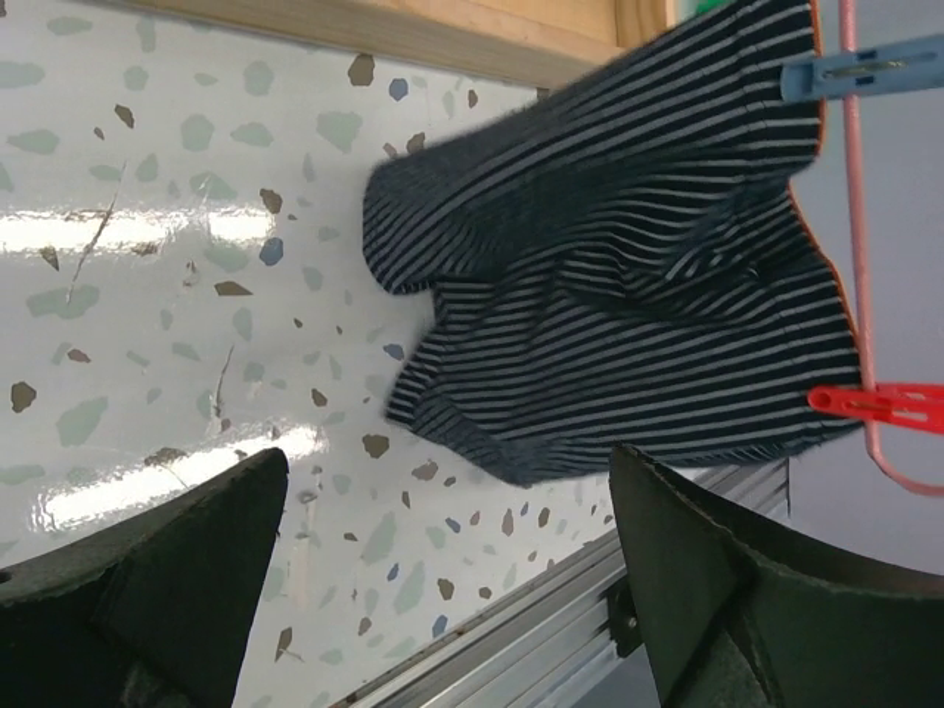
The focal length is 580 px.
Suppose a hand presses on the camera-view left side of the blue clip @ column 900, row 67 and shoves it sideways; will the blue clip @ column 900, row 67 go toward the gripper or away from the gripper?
away from the gripper
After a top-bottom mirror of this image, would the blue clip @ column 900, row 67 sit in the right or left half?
right
